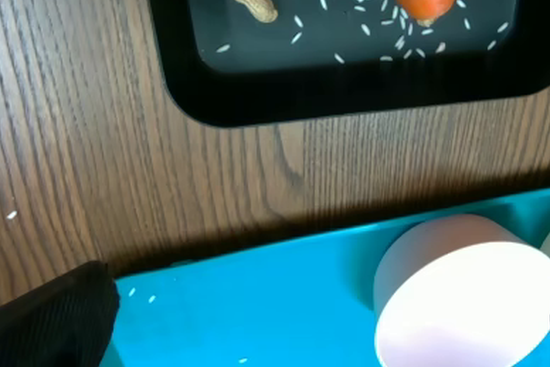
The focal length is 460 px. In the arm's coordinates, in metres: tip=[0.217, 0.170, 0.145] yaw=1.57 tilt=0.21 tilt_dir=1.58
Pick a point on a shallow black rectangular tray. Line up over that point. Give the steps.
Shallow black rectangular tray: pixel (275, 85)
Where the gripper would land: (270, 61)
Error right in the picture ≈ 0.002 m
Error up in the picture ≈ -0.011 m
Picture right, in the arm's axes = (cos(yaw), sin(yaw)) = (cos(1.57), sin(1.57)) = (0.001, 1.000)
Picture up, in the arm's axes = (-sin(yaw), cos(yaw)) = (-1.000, 0.001)
Move = error right * picture right + error up * picture up = 0.002 * (0.001, 1.000) + (-0.011) * (-1.000, 0.001) = (0.011, 0.002) m
New position = tip + move = (0.217, 0.170) + (0.011, 0.002) = (0.228, 0.172) m
Distance to move = sqrt(0.011^2 + 0.002^2) = 0.011 m
Lined up to begin with (within 0.02 m)? 0.011 < 0.02, so yes
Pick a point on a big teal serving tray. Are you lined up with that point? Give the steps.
Big teal serving tray: pixel (257, 312)
Where the gripper would land: (270, 61)
Error right in the picture ≈ -0.018 m
Error up in the picture ≈ -0.171 m
Picture right, in the arm's axes = (cos(yaw), sin(yaw)) = (cos(1.57), sin(1.57)) = (0.001, 1.000)
Picture up, in the arm's axes = (-sin(yaw), cos(yaw)) = (-1.000, 0.001)
Move = error right * picture right + error up * picture up = -0.018 * (0.001, 1.000) + (-0.171) * (-1.000, 0.001) = (0.171, -0.018) m
New position = tip + move = (0.217, 0.170) + (0.171, -0.018) = (0.388, 0.152) m
Distance to move = sqrt(0.171^2 + (-0.018)^2) = 0.172 m
Lined up (within 0.02 m)? 0.172 >= 0.02, so no
